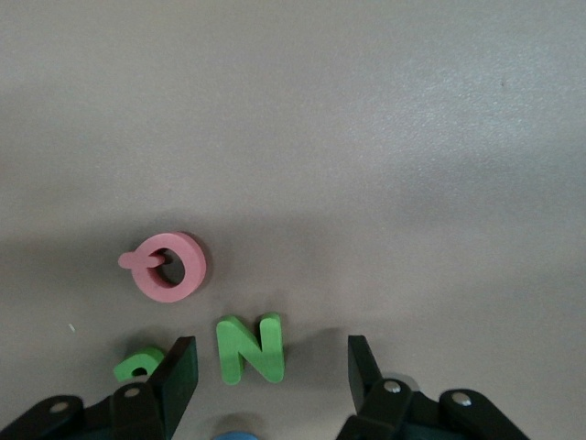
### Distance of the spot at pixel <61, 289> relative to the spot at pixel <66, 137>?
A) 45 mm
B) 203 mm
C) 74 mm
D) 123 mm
C

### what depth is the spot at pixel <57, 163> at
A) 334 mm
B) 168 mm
B

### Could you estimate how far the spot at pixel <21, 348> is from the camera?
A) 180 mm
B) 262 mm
A

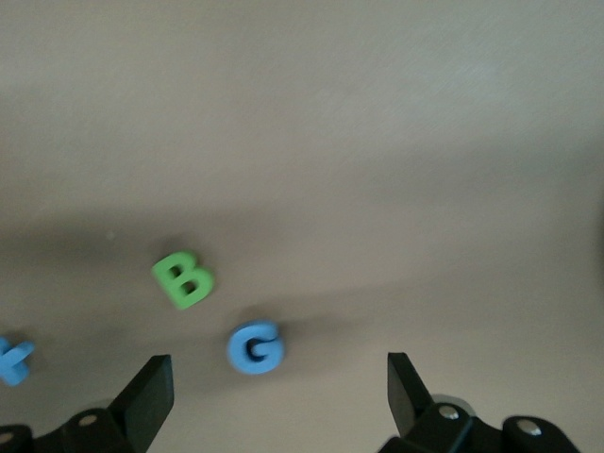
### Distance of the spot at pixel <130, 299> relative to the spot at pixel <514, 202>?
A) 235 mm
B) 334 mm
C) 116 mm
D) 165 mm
A

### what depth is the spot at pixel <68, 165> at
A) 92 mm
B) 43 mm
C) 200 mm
C

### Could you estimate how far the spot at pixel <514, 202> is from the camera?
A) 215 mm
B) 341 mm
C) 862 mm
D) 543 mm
A

